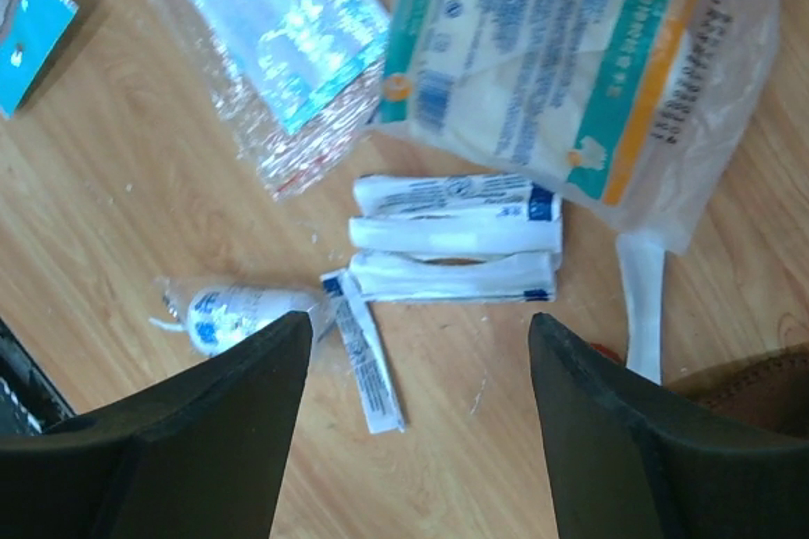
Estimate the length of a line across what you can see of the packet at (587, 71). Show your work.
True size ≈ 11.7 cm
Edge pixels: (390, 41), (757, 98)
Apparent size = √((757 − 390)² + (98 − 41)²) = 371 px
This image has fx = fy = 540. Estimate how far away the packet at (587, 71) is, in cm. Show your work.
Distance = focal length × true size ÷ apparent size = 540 × 11.7 ÷ 371 = 17.0 cm
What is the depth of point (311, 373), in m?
0.265
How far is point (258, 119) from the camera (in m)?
0.230
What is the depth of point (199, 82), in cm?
23.2
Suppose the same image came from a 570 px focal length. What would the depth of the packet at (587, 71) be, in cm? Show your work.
Distance = focal length × true size ÷ apparent size = 570 × 11.7 ÷ 371 = 18.0 cm
